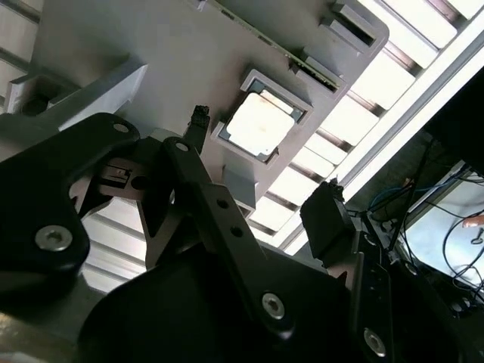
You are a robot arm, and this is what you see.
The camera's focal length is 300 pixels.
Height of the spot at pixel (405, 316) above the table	18.5 cm
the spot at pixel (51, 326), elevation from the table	20.8 cm
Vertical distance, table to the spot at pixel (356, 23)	2.6 cm
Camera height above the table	23.7 cm
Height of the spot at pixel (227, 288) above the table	19.5 cm
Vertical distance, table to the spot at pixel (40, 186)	18.1 cm
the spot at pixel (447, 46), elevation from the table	0.0 cm
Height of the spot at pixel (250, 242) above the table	18.2 cm
